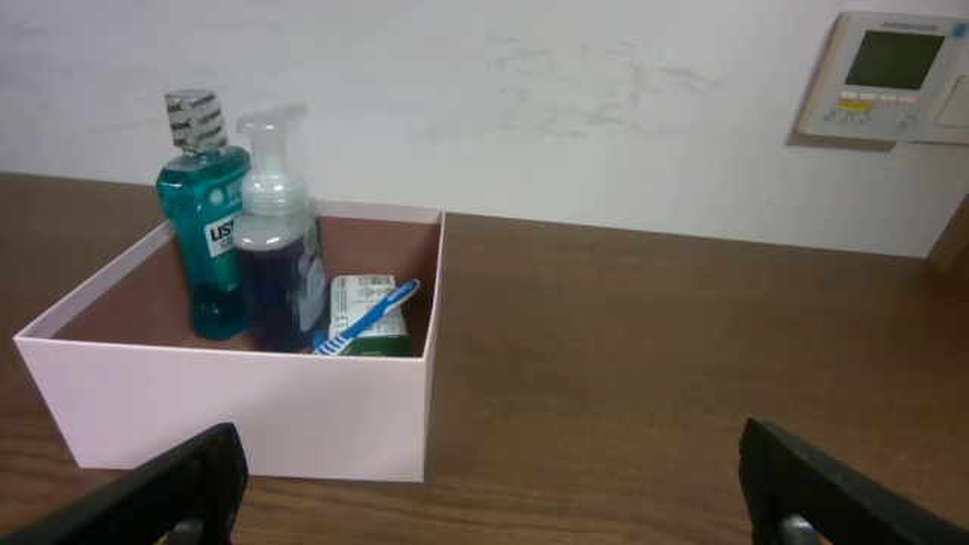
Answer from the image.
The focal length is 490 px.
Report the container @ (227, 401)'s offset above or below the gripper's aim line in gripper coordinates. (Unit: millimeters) down by 91 millimeters
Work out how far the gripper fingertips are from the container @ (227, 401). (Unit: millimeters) approx. 200 millimeters
